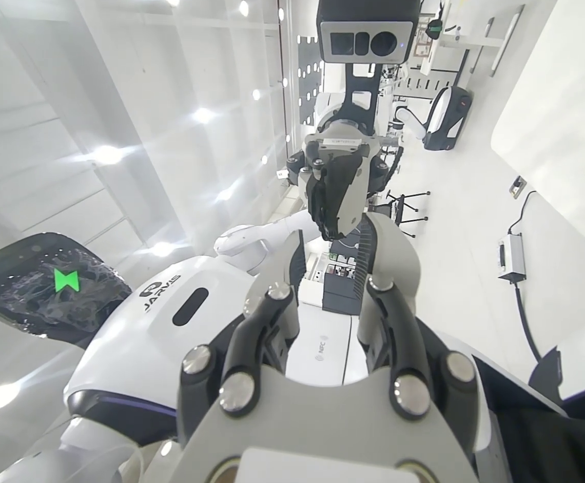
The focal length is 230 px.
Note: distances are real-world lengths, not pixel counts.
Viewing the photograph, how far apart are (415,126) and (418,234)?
62.07 inches

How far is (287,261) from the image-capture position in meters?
0.11

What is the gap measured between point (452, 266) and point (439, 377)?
2.45 metres

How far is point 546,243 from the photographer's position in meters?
0.97

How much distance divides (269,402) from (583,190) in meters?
0.44

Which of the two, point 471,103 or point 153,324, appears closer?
point 153,324

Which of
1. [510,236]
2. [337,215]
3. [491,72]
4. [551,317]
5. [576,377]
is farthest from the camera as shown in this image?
[491,72]

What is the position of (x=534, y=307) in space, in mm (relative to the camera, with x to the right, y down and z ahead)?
(1217, 332, 992)

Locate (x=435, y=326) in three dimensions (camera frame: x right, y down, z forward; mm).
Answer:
(1419, 835, 2097)

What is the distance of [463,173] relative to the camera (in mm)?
2076

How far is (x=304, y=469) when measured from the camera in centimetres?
5.0

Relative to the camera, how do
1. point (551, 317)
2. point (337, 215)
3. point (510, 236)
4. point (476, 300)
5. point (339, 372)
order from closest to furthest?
1. point (337, 215)
2. point (339, 372)
3. point (551, 317)
4. point (510, 236)
5. point (476, 300)

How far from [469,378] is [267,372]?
57 millimetres

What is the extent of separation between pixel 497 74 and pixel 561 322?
2.15 metres

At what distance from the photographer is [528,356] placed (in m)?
0.98

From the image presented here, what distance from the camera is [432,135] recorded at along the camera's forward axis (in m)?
2.40

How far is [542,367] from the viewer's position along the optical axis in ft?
1.90

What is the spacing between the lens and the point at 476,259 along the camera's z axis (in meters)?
1.58

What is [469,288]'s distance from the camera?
161.4cm

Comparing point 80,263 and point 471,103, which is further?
point 471,103

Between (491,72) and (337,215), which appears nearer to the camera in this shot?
(337,215)

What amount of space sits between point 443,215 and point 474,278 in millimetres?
1127

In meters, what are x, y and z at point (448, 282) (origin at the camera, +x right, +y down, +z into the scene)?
(1.498, 0.392, 1.990)
